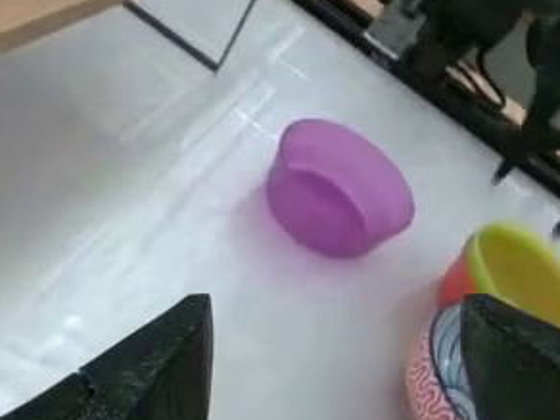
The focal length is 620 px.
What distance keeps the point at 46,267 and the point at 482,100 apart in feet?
2.022

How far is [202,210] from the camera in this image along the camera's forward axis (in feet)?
1.474

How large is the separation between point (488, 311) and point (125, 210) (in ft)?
1.126

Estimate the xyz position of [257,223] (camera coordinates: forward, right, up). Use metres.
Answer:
(0.471, -0.017, -0.010)

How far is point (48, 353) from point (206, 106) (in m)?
0.279

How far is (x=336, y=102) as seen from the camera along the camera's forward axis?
2.173 ft

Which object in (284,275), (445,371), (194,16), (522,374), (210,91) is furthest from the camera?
(194,16)

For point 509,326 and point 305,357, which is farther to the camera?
point 305,357

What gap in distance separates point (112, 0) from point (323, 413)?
26.3 cm

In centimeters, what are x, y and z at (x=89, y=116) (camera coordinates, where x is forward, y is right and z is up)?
(45.4, -13.9, 6.8)

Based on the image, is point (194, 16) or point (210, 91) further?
point (194, 16)

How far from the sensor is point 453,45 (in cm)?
74.3

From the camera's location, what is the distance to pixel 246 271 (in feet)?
1.416

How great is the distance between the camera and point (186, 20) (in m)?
0.616

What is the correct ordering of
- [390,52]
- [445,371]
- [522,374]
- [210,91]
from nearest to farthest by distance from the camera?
[522,374], [445,371], [210,91], [390,52]

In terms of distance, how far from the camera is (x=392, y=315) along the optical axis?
1.567 ft

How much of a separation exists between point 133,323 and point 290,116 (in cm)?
30.1

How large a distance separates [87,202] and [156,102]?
0.136 meters

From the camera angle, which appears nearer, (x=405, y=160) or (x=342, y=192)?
(x=342, y=192)

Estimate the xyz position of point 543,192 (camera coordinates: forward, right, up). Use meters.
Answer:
(0.776, 0.329, 0.021)

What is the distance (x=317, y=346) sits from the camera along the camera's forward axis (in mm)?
418

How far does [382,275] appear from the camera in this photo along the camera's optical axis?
0.506 metres

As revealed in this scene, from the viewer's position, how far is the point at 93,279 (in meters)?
0.363
